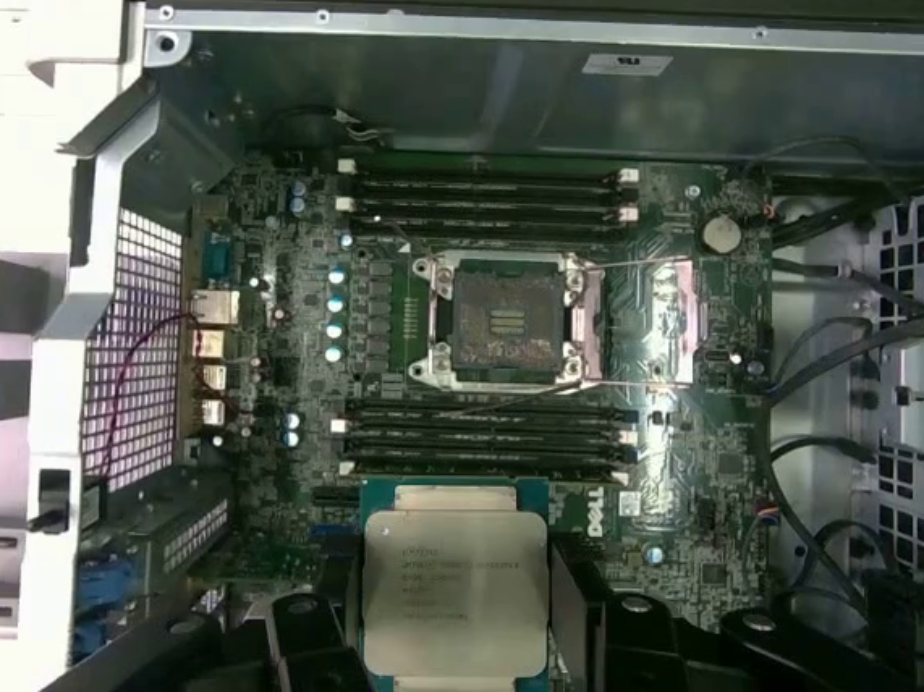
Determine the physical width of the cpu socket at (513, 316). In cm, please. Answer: That'd be about 8.7 centimeters.
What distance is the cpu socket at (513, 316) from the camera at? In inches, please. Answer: That's 13.5 inches.
